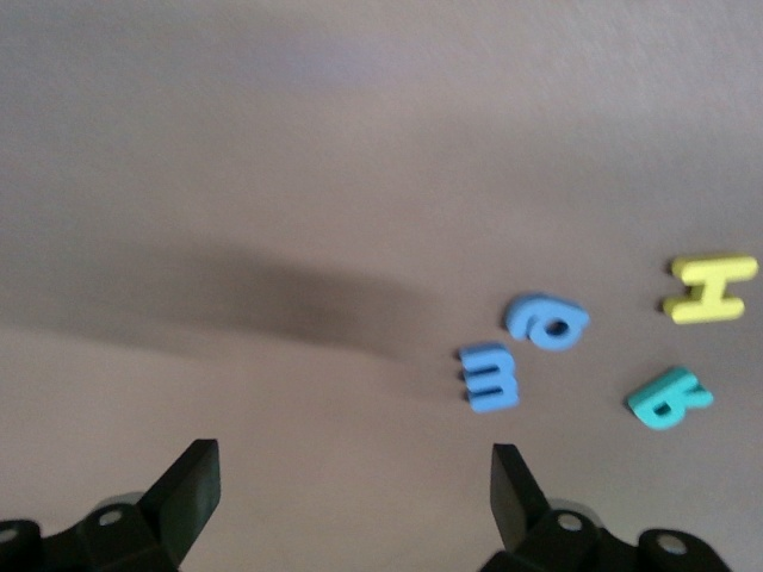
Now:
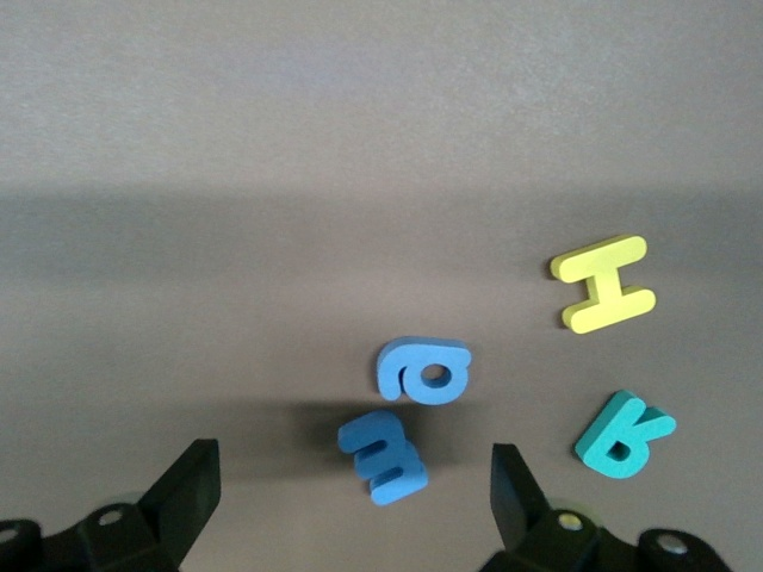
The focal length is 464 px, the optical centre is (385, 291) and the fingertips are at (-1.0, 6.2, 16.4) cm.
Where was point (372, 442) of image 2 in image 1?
[487, 366]
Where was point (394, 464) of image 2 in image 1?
[497, 384]
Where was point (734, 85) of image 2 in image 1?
out of view
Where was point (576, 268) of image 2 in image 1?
[694, 272]
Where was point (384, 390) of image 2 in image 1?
[512, 328]
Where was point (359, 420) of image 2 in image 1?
[483, 349]
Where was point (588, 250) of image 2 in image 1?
[707, 260]
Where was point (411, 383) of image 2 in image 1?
[536, 328]
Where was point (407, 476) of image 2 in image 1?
[504, 395]
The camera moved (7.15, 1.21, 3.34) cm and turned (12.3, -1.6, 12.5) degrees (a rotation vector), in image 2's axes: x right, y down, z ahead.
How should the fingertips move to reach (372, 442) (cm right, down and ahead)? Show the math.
Same point in image 1: (487, 366)
Lens distortion: small
Without the rotation = (487, 366) rotated by (-12.3, 1.6, -12.5) degrees = (533, 446)
Shift in x = 533 − 372 = 161 px
Pixels from centre = 533 − 385 = 148 px
Depth = (focal length × move right − pixels from centre × move ahead) / shift = (464 × 7.15 − 148 × 3.34) / 161 = (3317.6 − 494.32) / 161 = 2823.28 / 161 = 17.5 cm
Right of the camera = (x − centre x) × depth / focal length = (372 − 385) × 17.5 / 464 = -0.5 cm
Down from the camera = (y − centre y) × depth / focal length = (442 − 291) × 17.5 / 464 = 5.7 cm
From the fingertips = (right, down, depth) − fingertips = (-0.5, 5.7, 17.5) − (-1.0, 6.2, 16.4) = (0.5, -0.5, 1.1) cm
Between the fingers? maybe
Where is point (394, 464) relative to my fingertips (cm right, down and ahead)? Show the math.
Same point in image 1: (497, 384)
Lens distortion: small
Without the rotation = (497, 384) rotated by (-12.3, 1.6, -12.5) degrees = (549, 464)
Shift in x = 549 − 394 = 155 px
Pixels from centre = 549 − 385 = 164 px
Depth = (focal length × move right − pixels from centre × move ahead) / shift = (464 × 7.15 − 164 × 3.34) / 155 = (3317.6 − 547.76) / 155 = 2769.84 / 155 = 17.9 cm
Right of the camera = (x − centre x) × depth / focal length = (394 − 385) × 17.9 / 464 = 0.3 cm
Down from the camera = (y − centre y) × depth / focal length = (464 − 291) × 17.9 / 464 = 6.7 cm
From the fingertips = (right, down, depth) − fingertips = (0.3, 6.7, 17.9) − (-1.0, 6.2, 16.4) = (1.3, 0.5, 1.5) cm
Between the fingers? maybe
